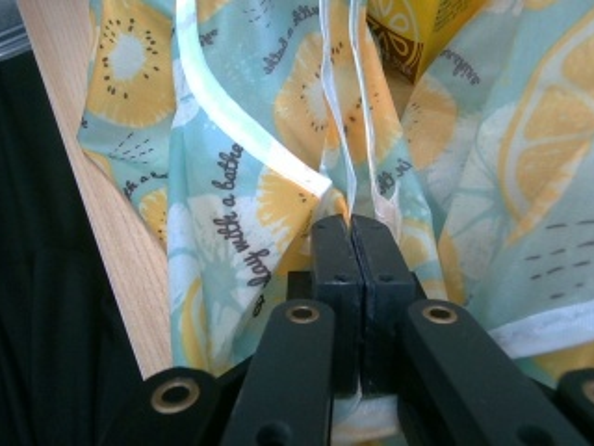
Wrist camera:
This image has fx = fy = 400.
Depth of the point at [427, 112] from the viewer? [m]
0.150 m
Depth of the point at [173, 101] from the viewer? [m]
0.153 m
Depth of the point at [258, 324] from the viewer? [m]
0.092 m
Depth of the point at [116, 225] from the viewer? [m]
0.144 m
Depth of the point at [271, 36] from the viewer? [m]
0.134 m
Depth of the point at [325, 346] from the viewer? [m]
0.063 m
